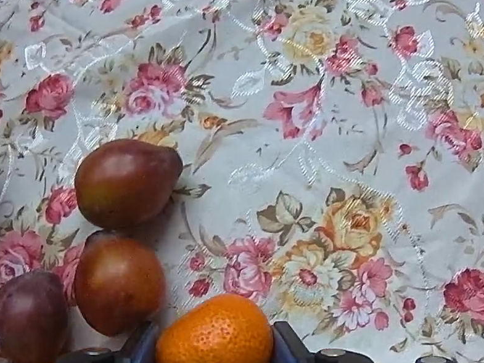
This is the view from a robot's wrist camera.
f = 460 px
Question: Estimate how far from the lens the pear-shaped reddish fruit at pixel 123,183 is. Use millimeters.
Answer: About 163 mm.

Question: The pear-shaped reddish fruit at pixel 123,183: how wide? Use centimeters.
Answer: About 3.7 cm.

